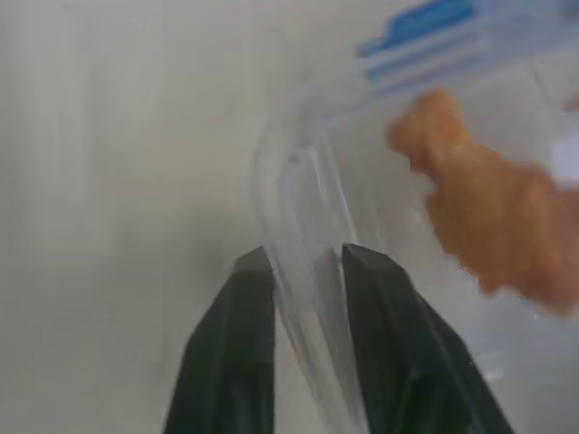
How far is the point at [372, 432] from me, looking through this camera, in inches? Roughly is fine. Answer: The distance between the lens and the point at [372, 432] is 3 in.
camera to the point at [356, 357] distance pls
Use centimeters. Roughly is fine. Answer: Measured from the camera, the point at [356, 357] is 8 cm away.
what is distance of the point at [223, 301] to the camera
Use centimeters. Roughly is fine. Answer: Relative to the camera, the point at [223, 301] sits at a depth of 7 cm.
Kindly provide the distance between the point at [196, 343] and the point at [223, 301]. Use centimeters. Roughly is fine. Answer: The Euclidean distance from the point at [196, 343] to the point at [223, 301] measures 1 cm.
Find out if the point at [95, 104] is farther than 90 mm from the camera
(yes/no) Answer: yes
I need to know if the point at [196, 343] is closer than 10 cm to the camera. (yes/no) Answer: yes
